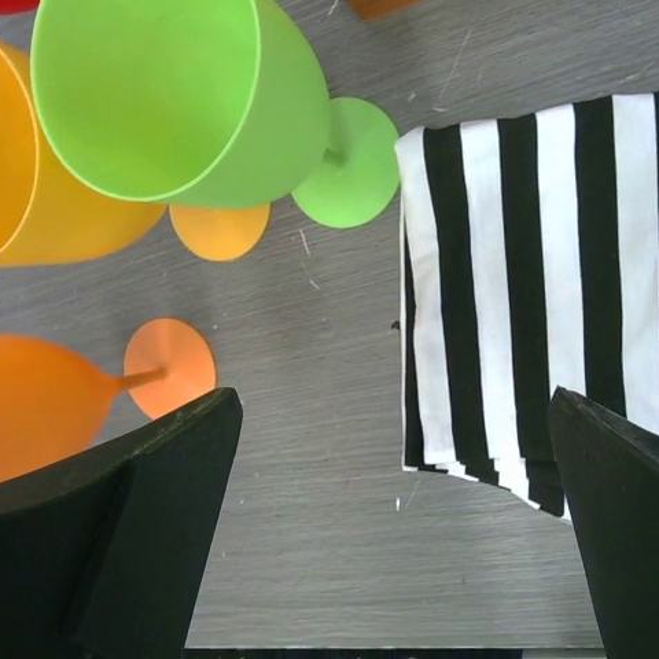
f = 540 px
Query: Left/right offset of the black-and-white striped cloth at [637, 253] with respect to the end effector? A rough figure will do.
Result: Right: 12 centimeters
Query: What is the depth gap between the gripper fingertips and the black-and-white striped cloth at [637, 253], along the approach direction only? A rough figure will do.
Result: 12 centimeters
